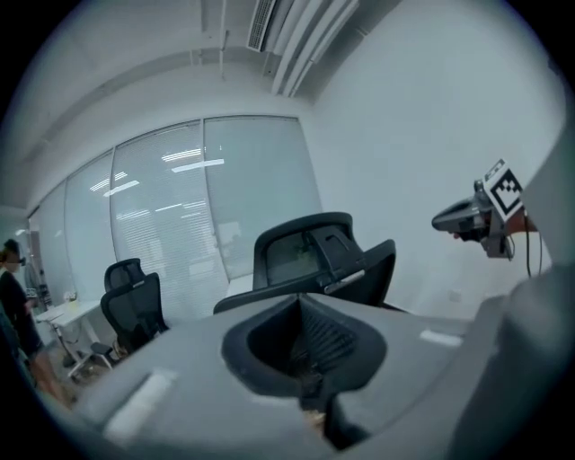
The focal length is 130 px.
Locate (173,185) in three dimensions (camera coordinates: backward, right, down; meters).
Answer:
(-0.916, -1.018, -0.373)

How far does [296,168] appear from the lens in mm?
1313

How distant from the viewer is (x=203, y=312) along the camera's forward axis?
0.980 m

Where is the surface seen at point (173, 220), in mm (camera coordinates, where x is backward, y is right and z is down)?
(-921, -992, -70)

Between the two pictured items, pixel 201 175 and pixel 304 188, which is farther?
pixel 304 188

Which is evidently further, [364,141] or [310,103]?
[310,103]

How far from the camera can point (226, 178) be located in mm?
1083

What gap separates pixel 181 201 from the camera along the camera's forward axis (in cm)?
94.7

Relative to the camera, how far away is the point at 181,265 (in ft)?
3.069

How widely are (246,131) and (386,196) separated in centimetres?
140.6

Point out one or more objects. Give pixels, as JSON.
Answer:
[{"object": "chair", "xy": [314, 256]}]

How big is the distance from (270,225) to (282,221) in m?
0.116

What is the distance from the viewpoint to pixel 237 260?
3.643ft

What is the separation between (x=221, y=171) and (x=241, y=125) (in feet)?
1.775

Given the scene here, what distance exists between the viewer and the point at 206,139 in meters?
1.004

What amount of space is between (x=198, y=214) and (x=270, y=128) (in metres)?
1.117

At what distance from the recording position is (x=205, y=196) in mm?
1019
